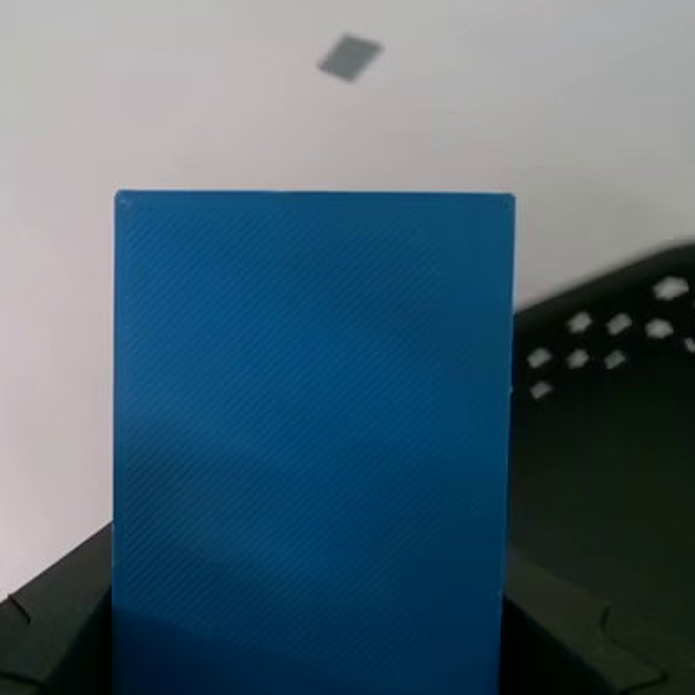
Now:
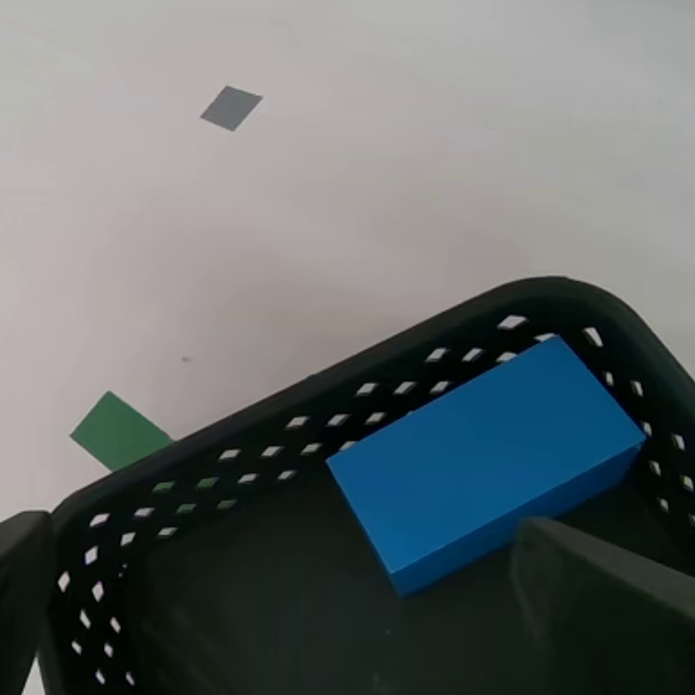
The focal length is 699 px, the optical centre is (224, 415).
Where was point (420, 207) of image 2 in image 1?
[555, 163]
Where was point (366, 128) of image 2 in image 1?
[496, 78]
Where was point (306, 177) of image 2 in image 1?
[428, 131]
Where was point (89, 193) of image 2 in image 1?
[196, 149]
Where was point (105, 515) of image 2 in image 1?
moved
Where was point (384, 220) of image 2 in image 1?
[513, 177]
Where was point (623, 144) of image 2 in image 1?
out of view
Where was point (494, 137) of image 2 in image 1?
[644, 84]
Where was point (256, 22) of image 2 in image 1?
out of view
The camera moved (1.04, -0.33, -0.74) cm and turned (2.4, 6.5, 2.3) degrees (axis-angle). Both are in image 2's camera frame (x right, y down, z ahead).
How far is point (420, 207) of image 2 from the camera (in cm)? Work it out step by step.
In image 1: (555, 163)
Lens distortion: small
With the camera's turn undone = (555, 163) rotated by (-2.4, -6.5, -2.3) degrees = (450, 195)
Parallax in x = 450 - 420 = 30 px
Pixels from centre = 450 - 224 = 226 px
Depth = (focal length * move right - pixels from centre * move ahead) / parallax = (699 * 1.04 - 226 * (-0.74)) / 30 = (726.96 - (-167.24)) / 30 = 894.2 / 30 = 29.8 cm
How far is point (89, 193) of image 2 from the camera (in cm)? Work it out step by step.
In image 1: (196, 149)
Lens distortion: small
With the camera's turn undone = (196, 149) rotated by (-2.4, -6.5, -2.3) degrees = (107, 182)
Parallax in x = 107 - 89 = 18 px
Pixels from centre = 107 - 224 = -117 px
Depth = (focal length * move right - pixels from centre * move ahead) / parallax = (699 * 1.04 - (-117) * (-0.74)) / 18 = (726.96 - 86.58) / 18 = 640.38 / 18 = 35.6 cm
